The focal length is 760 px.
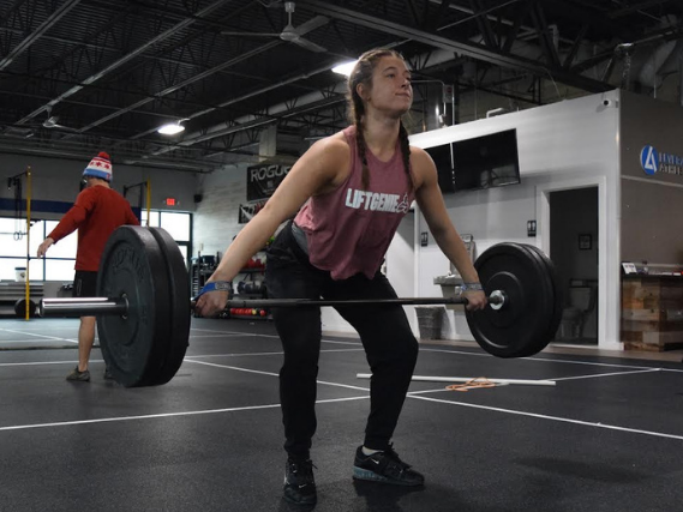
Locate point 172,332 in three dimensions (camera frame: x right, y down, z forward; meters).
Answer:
(-0.38, 0.17, 1.68)

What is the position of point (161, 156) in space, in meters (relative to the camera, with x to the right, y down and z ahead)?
(-3.76, -2.08, 15.73)

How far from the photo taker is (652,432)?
2812 mm

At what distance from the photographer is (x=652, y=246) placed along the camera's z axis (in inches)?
284

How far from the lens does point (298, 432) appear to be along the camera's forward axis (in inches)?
75.3

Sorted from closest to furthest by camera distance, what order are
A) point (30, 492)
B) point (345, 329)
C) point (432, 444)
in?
point (30, 492), point (432, 444), point (345, 329)

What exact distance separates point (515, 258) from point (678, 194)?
571 cm

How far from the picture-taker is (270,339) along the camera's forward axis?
7957 mm

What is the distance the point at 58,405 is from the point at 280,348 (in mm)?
3546

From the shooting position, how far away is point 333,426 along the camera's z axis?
9.34 feet

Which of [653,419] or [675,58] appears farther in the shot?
[675,58]

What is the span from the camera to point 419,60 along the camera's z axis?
9856 millimetres

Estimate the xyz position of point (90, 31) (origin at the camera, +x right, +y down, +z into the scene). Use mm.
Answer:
(-3038, -2718, 9105)

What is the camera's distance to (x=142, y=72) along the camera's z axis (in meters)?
10.9

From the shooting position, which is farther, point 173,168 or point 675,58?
point 173,168

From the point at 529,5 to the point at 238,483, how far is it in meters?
6.75

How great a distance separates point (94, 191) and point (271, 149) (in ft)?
30.4

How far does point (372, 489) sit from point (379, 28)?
5.77m

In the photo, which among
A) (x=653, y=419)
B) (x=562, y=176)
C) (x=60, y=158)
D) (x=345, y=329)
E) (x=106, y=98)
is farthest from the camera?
(x=60, y=158)

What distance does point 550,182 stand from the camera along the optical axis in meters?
7.50

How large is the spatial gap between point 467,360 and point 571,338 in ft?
9.90

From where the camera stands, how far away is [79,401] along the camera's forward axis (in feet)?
11.1

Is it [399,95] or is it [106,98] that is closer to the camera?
[399,95]
